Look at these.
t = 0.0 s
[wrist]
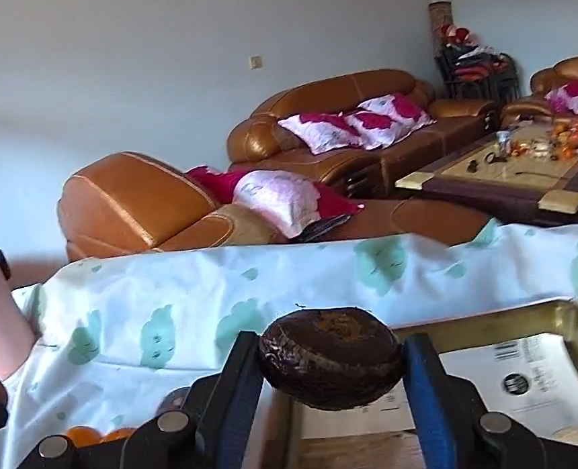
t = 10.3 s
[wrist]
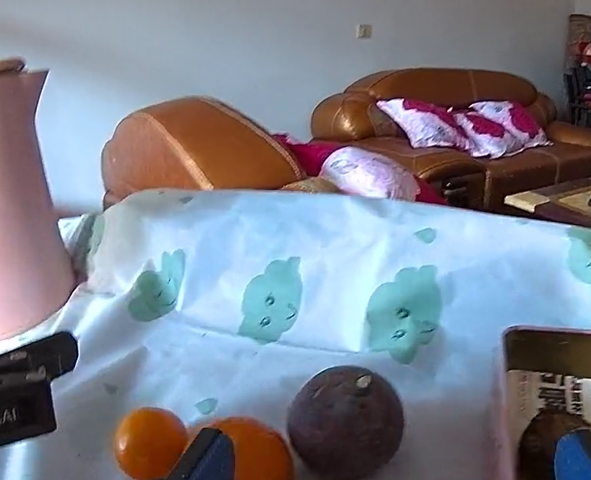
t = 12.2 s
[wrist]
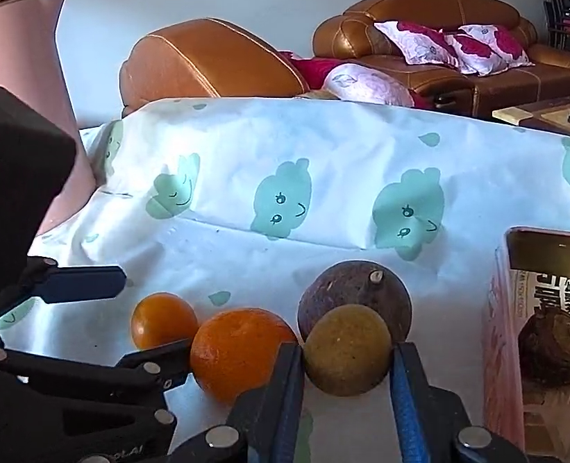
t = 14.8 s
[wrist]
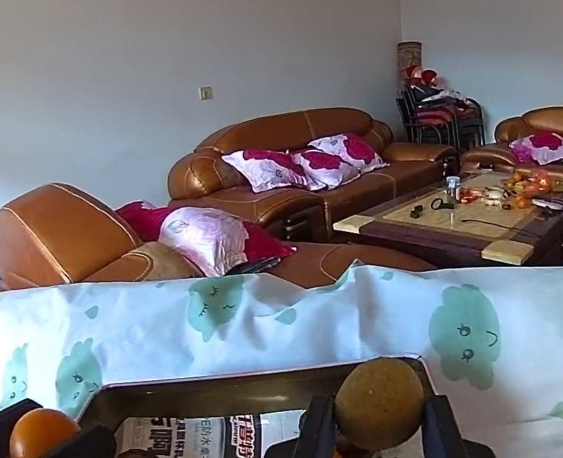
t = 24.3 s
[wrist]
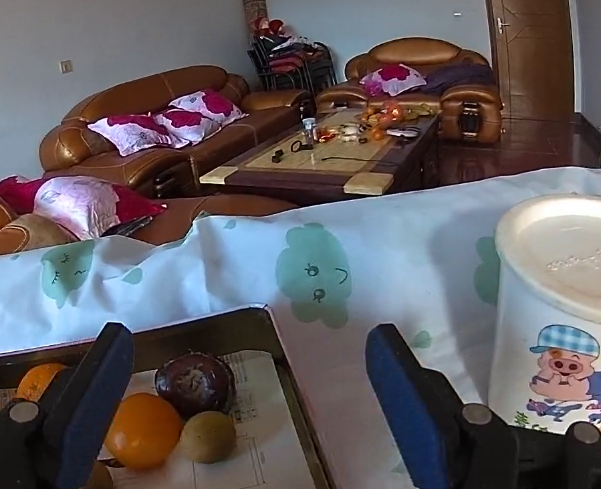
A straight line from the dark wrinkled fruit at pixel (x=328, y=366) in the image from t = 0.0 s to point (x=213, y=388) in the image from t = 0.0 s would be 0.1 ft long.
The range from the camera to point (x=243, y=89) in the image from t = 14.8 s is 10.1 ft.
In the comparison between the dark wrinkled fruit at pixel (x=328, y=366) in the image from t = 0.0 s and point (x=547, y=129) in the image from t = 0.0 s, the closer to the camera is the dark wrinkled fruit at pixel (x=328, y=366) in the image from t = 0.0 s.
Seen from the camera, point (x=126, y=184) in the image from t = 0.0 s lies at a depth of 4.2 ft.
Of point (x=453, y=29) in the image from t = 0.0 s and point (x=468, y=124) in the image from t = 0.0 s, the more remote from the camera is point (x=453, y=29) in the image from t = 0.0 s.
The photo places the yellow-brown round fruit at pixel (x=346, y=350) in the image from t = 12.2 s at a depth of 0.4 ft.
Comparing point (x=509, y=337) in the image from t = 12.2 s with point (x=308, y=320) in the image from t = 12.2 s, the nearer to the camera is point (x=509, y=337) in the image from t = 12.2 s.
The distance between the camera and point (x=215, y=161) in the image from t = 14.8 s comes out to 8.5 ft.
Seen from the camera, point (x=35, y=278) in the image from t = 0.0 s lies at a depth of 6.9 ft.
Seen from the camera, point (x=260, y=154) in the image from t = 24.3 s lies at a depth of 6.1 ft.
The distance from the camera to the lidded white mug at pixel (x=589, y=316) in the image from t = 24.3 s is 0.4 ft.
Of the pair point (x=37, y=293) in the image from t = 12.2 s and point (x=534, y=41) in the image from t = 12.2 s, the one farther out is point (x=534, y=41) in the image from t = 12.2 s.
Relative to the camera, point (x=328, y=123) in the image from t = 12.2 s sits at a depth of 1.0 ft.
